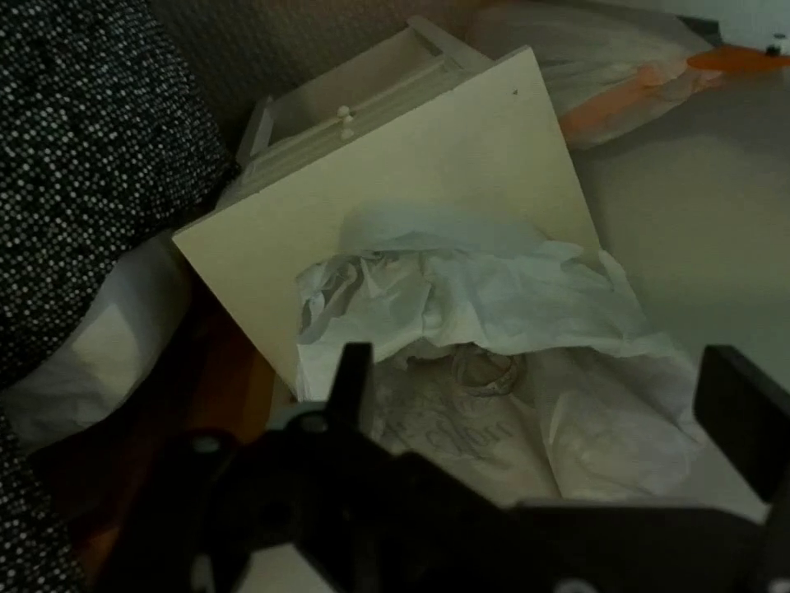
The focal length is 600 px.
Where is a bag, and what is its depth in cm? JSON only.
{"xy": [533, 384], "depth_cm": 53.7}
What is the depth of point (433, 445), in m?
0.53
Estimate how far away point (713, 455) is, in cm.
45.0
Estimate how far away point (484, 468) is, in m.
0.51
